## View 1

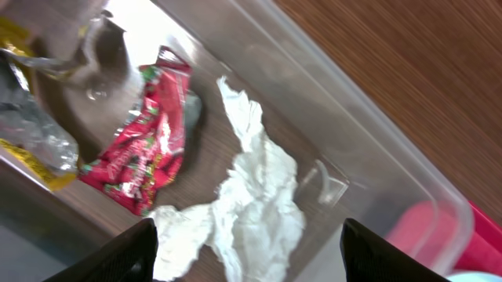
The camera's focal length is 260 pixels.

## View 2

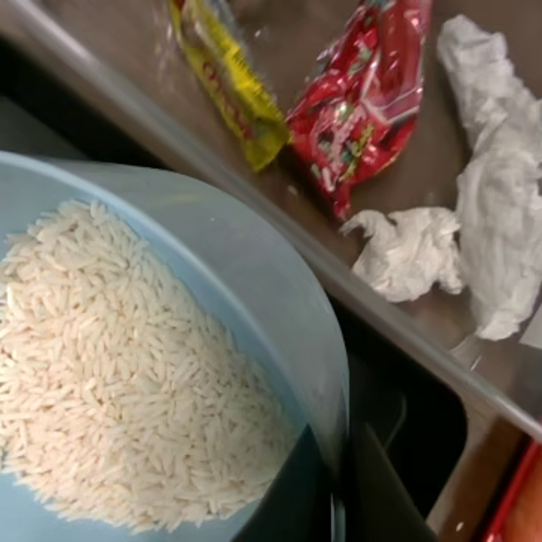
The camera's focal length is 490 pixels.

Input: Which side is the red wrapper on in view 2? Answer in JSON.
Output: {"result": "right"}
